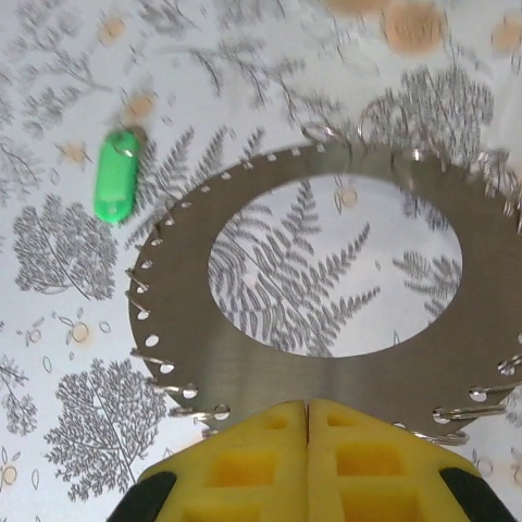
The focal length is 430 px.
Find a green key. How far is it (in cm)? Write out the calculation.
Position in the image: (115, 190)
Edge pixels: (111, 223), (122, 129)
Apparent size = sqrt((122 - 111)**2 + (223 - 129)**2) = 95 px
Physical size ~ 5.0 cm
Distance from the camera = focal length * physical size / apparent size = 430 * 5.0 / 95 = 22.6 cm
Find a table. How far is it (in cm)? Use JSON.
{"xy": [37, 327], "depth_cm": 21.0}
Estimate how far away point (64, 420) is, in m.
0.196
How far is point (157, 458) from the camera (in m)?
0.183
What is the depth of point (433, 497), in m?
0.056
